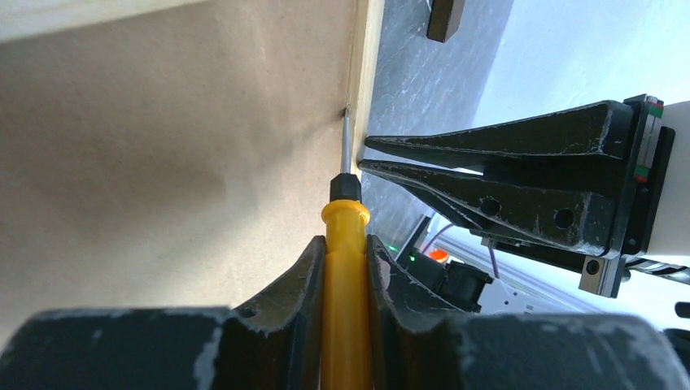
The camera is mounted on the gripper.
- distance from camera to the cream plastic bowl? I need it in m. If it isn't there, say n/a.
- n/a
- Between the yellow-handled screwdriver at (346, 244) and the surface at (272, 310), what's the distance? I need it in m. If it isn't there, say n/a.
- About 0.055 meters
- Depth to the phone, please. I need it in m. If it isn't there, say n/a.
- n/a
